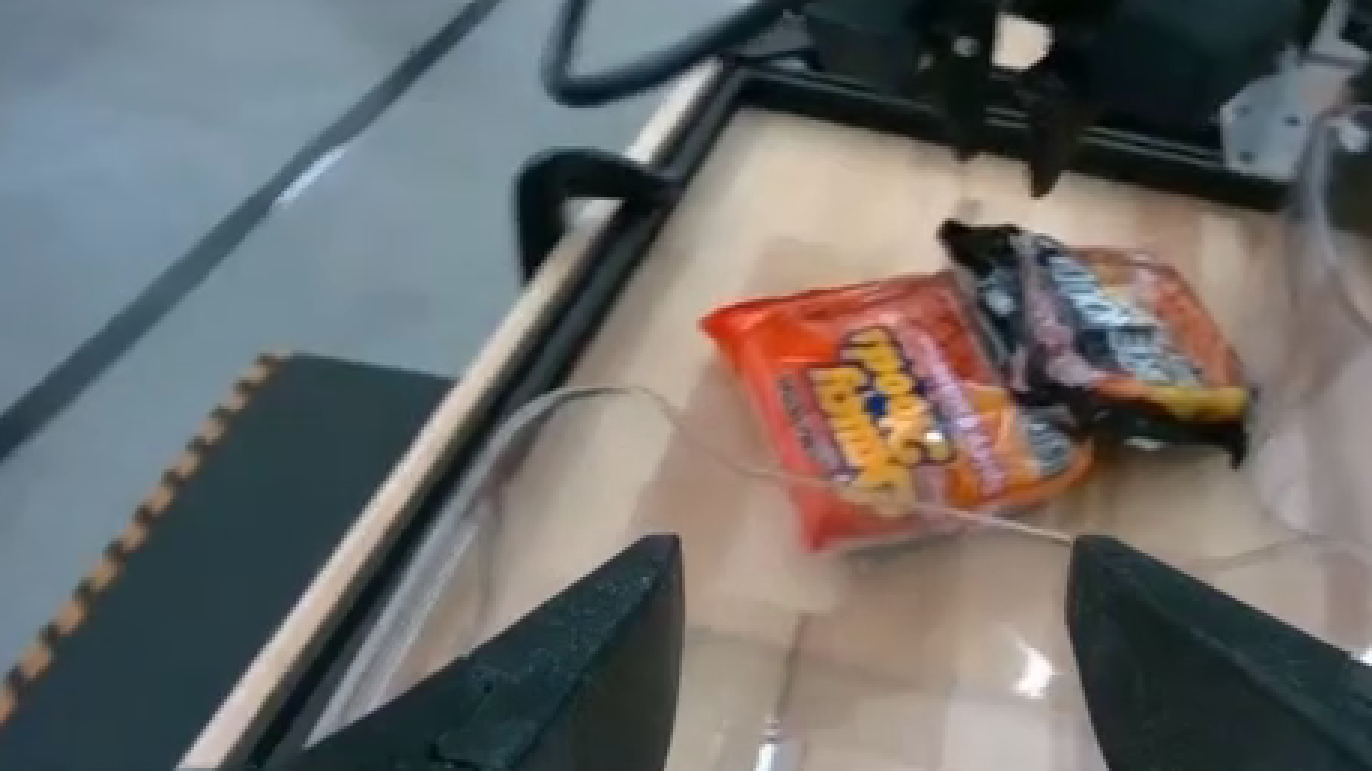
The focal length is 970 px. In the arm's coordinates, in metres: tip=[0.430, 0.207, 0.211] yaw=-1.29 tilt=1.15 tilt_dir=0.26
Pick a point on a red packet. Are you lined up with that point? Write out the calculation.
Red packet: at (871, 413)
Going straight down, the gripper lands: below the image
Gap right in the image ≈ 0.026 m
Gap up in the image ≈ 0.199 m
Image right, in the arm's axes = (cos(yaw), sin(yaw)) = (cos(-1.29), sin(-1.29)) = (0.277, -0.961)
Image up, in the arm's axes = (-sin(yaw), cos(yaw)) = (0.961, 0.277)
Move = gap right * image right + gap up * image up = 0.026 * (0.277, -0.961) + 0.199 * (0.961, 0.277) = (0.198, 0.030) m
Goal = tip + move = (0.430, 0.207) + (0.198, 0.030) = (0.628, 0.237) m
Length of the move = sqrt(0.198^2 + 0.030^2) = 0.200 m
Lined up (within 0.02 m)? 0.200 >= 0.02, so no
